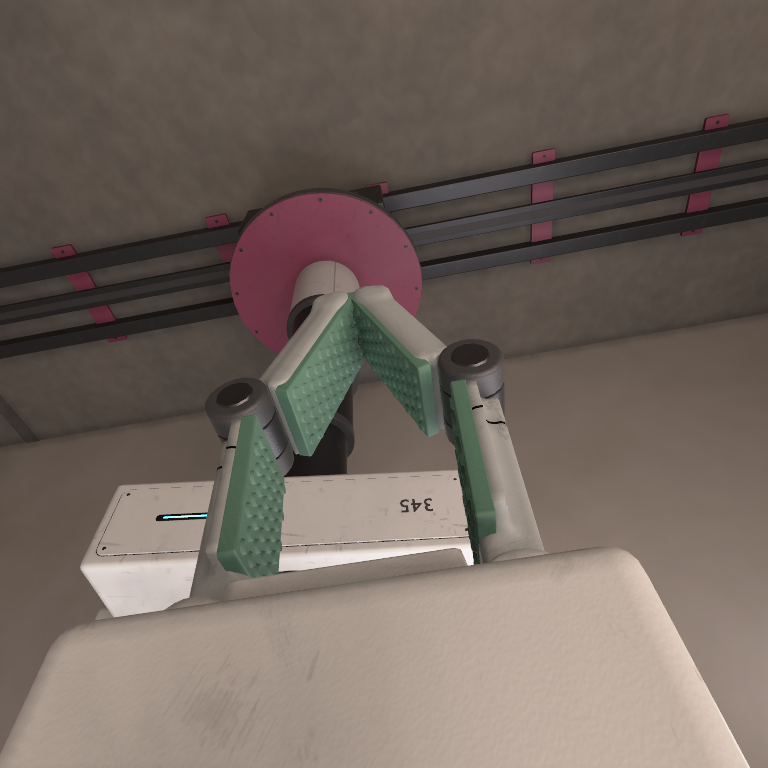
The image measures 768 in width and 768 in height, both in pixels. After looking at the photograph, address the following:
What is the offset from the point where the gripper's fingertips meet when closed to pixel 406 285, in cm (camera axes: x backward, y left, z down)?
(-104.6, -6.4, -22.9)

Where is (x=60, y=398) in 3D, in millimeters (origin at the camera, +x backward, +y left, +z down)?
(-1672, 1118, 50)

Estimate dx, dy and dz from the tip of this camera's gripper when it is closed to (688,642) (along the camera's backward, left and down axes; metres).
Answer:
(-0.754, -0.582, 0.503)

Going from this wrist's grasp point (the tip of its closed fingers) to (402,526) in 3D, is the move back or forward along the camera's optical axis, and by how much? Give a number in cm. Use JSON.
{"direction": "forward", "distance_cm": 31.7}

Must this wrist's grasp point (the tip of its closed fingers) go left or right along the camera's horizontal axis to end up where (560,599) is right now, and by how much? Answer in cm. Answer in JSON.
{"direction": "right", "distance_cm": 2.9}

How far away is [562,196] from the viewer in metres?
1.35

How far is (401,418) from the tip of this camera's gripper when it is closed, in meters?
1.38

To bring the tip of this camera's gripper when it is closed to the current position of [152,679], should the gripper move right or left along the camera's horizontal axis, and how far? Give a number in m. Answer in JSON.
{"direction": "left", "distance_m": 0.018}

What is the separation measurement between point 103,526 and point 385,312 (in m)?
0.46

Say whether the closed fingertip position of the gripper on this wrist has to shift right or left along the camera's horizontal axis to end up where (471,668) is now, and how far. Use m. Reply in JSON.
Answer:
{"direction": "right", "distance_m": 0.018}

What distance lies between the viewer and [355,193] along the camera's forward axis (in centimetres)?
109.1

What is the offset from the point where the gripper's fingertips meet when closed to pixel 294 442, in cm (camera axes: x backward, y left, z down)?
(2.4, 1.6, 3.2)

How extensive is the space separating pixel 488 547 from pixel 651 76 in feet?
4.90

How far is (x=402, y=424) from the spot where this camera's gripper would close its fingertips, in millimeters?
1363

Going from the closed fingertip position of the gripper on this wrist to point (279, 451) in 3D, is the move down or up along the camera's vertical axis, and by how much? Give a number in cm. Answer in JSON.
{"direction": "down", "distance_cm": 3.4}

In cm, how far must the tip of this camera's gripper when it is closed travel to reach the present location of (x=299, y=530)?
35.9

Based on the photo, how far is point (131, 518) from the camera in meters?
0.48

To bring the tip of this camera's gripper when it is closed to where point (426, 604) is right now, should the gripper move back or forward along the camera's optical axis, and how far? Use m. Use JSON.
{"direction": "back", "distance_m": 0.100}

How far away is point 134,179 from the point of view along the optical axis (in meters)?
1.26

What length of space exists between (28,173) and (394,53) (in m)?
0.97
